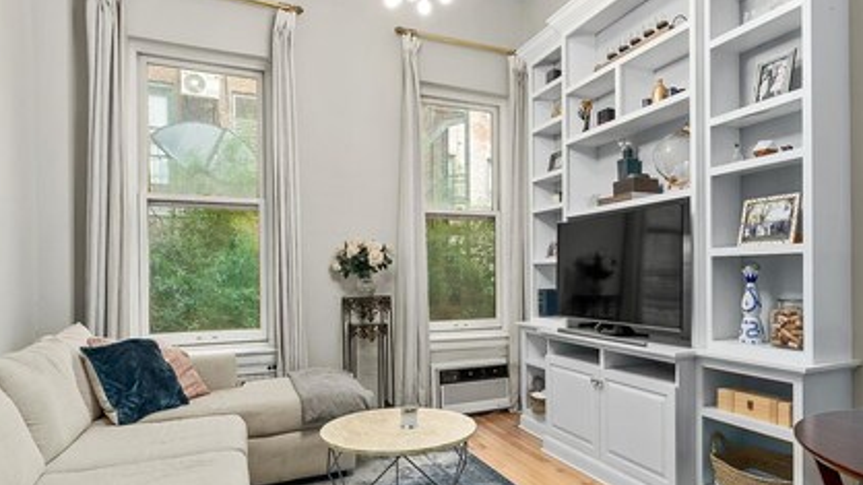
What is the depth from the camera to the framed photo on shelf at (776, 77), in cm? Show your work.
Edges: (797, 48), (754, 100)
Real size across the line of sight ≈ 31.6 cm
Size in the image = √((797 − 754)² + (100 − 48)²) = 67 px
Focal length ≈ 570 px
Depth = focal length × real size / size in the image = 570 × 31.6 / 67 = 268.8 cm
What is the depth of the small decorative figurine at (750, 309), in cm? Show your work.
Edges: (751, 264), (751, 344)
Real size across the line of sight ≈ 38.1 cm
Size in the image = 344 − 264 = 80 px
Depth = focal length × real size / size in the image = 570 × 38.1 / 80 = 271.5 cm
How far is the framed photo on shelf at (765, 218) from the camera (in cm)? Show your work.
Edges: (740, 218), (801, 218)
Real size across the line of sight ≈ 28.3 cm
Size in the image = 801 − 740 = 61 px
Depth = focal length × real size / size in the image = 570 × 28.3 / 61 = 264.4 cm
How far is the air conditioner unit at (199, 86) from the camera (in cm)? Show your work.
Edges: (180, 81), (222, 87)
Real size across the line of sight ≈ 29.8 cm
Size in the image = √((222 − 180)² + (87 − 81)²) = 42 px
Depth = focal length × real size / size in the image = 570 × 29.8 / 42 = 404.4 cm
